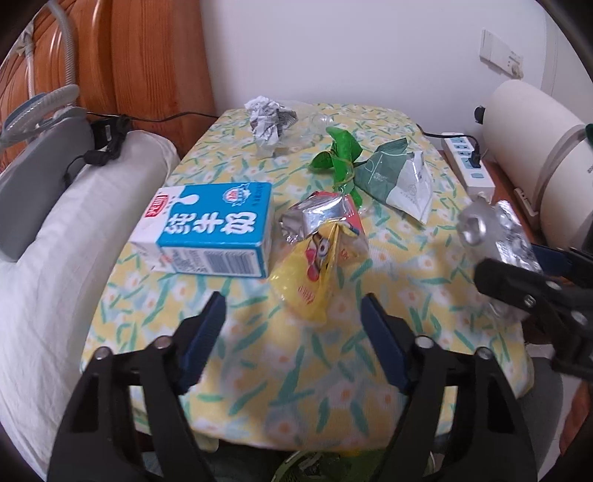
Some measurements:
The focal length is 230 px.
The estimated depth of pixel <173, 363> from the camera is 6.3 cm.
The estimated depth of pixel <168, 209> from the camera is 15.8 cm.
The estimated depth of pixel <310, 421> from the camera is 10.3 cm.
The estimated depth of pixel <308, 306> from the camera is 13.5 cm.
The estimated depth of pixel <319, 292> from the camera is 13.5 cm.
